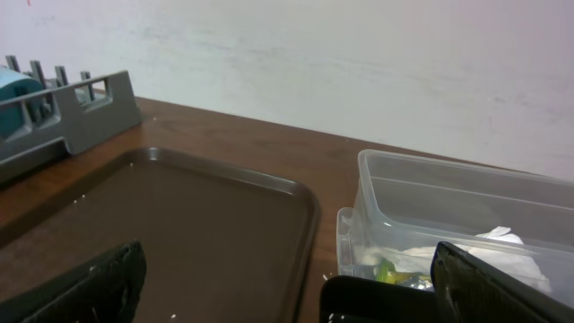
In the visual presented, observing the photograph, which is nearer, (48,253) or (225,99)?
(48,253)

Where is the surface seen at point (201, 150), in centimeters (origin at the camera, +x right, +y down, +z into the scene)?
(-14.0, -1.7, 49.1)

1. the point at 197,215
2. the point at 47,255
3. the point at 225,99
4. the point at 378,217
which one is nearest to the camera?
the point at 378,217

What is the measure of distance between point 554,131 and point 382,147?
29.7 centimetres

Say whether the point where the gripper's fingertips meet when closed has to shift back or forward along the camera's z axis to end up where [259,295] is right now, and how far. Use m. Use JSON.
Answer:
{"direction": "forward", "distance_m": 0.175}

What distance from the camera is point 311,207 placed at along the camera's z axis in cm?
39.0

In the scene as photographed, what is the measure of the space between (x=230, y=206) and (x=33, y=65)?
0.45 m

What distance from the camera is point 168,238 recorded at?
315mm

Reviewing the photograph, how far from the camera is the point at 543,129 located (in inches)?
20.49

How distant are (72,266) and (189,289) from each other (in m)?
0.11

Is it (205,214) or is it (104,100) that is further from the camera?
(104,100)

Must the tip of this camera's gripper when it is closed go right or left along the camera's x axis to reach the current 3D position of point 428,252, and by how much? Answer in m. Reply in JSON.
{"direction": "right", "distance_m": 0.120}

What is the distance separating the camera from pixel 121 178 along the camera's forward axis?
396 millimetres

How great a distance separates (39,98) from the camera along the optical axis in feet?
1.20

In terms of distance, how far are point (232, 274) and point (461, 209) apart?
27.9 centimetres

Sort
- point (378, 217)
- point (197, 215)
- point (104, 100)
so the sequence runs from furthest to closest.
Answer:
point (104, 100)
point (197, 215)
point (378, 217)

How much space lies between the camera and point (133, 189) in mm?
378

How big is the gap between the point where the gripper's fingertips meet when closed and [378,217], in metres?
0.16

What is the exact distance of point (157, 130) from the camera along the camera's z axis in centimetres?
53.2

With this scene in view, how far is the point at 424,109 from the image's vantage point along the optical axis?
547 millimetres

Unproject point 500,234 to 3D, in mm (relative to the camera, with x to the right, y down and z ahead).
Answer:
(258, 89, 343)

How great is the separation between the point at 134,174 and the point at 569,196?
0.54 metres

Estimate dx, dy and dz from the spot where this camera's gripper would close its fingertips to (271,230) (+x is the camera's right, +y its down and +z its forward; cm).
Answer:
(-1.5, 4.8, 25.1)

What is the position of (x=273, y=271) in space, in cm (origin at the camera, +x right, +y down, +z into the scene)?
(-1.0, 11.3, 29.5)

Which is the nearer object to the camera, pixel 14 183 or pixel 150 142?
pixel 14 183

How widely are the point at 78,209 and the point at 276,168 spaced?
0.880 feet

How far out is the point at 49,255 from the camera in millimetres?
277
